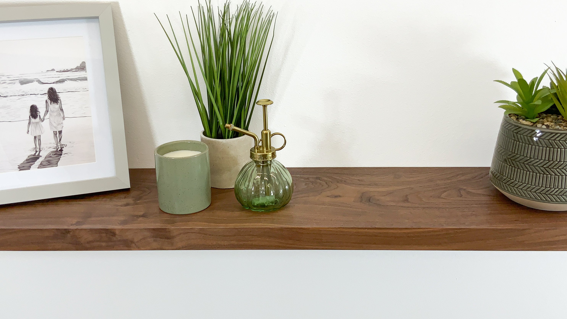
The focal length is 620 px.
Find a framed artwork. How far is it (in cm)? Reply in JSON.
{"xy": [34, 102], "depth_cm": 84.7}
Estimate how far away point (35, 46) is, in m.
0.843
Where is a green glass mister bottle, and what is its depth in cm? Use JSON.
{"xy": [263, 171], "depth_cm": 80.5}
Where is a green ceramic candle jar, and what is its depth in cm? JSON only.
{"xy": [183, 177], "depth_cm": 79.0}
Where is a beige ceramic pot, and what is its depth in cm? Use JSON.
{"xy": [227, 158], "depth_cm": 86.2}
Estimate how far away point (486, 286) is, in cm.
96.9
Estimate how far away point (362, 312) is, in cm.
98.4
